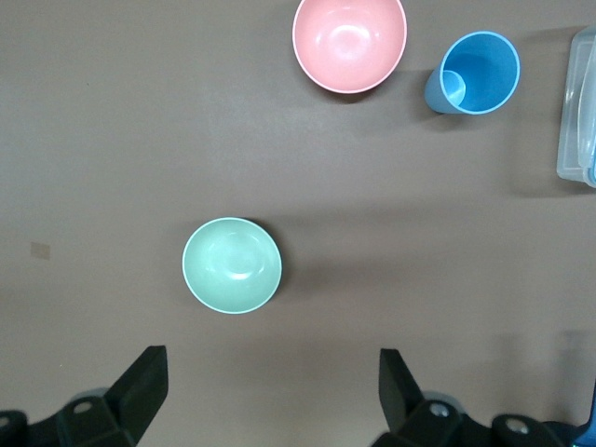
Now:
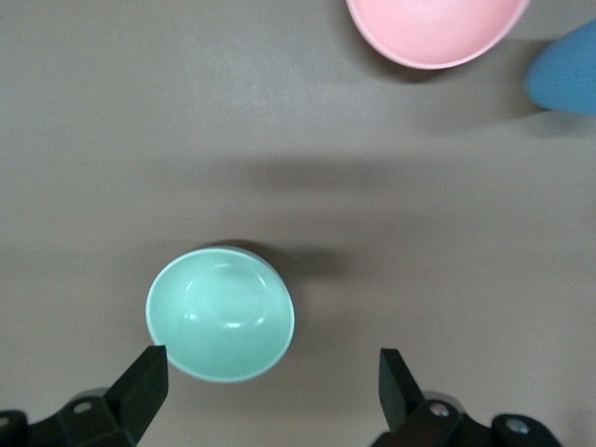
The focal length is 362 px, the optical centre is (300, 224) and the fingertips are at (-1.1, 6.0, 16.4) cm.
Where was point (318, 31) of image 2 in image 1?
[285, 76]
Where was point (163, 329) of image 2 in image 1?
[194, 280]
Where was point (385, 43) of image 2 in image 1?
[323, 80]
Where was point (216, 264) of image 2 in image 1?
[228, 232]
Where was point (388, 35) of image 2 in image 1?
[325, 75]
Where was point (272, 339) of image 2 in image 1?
[267, 281]
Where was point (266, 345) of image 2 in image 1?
[263, 285]
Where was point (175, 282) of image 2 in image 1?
[201, 244]
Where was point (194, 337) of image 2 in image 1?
[214, 285]
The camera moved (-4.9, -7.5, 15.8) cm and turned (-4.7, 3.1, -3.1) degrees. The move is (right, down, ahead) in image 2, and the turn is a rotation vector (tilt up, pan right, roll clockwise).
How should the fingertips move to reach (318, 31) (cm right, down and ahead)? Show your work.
Match in image 1: (285, 76)
Lens distortion: small
Corrected for the turn = (285, 76) rotated by (4.7, -3.1, 3.1) degrees = (274, 38)
Parallax in x = 274 - 318 = -44 px
Pixels from centre = 274 - 300 = -26 px
Depth = (focal length * move right - pixels from centre * move ahead) / parallax = (362 * (-4.9) - (-26) * 15.8) / (-44) = (-1773.8 - (-410.8)) / (-44) = -1363 / (-44) = 31.0 cm
Right of the camera: about 1.6 cm
Down from the camera: about -16.8 cm
Offset = (right, down, depth) - fingertips = (1.6, -16.8, 31.0) - (-1.1, 6.0, 16.4) = (2.7, -22.8, 14.6) cm
Between the fingers? no
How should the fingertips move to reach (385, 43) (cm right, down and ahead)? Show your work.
Match in image 1: (323, 80)
Lens distortion: small
Corrected for the turn = (323, 80) rotated by (4.7, -3.1, 3.1) degrees = (313, 46)
Parallax in x = 313 - 385 = -72 px
Pixels from centre = 313 - 300 = 13 px
Depth = (focal length * move right - pixels from centre * move ahead) / parallax = (362 * (-4.9) - 13 * 15.8) / (-72) = (-1773.8 - 205.4) / (-72) = -1979.2 / (-72) = 27.5 cm
Right of the camera: about 6.5 cm
Down from the camera: about -14.0 cm
Offset = (right, down, depth) - fingertips = (6.5, -14.0, 27.5) - (-1.1, 6.0, 16.4) = (7.6, -20.0, 11.1) cm
Between the fingers? no
